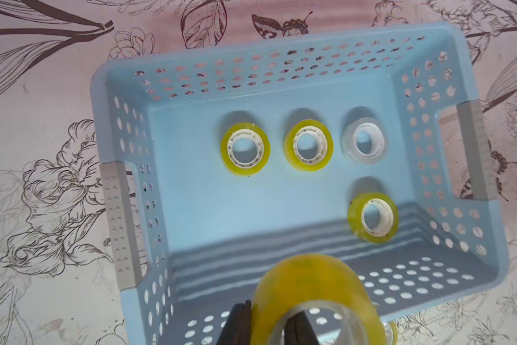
The real-world width of the yellow roll at (380, 235) is close to 5cm.
For the colourless tape roll at (369, 126), the width is 5cm.
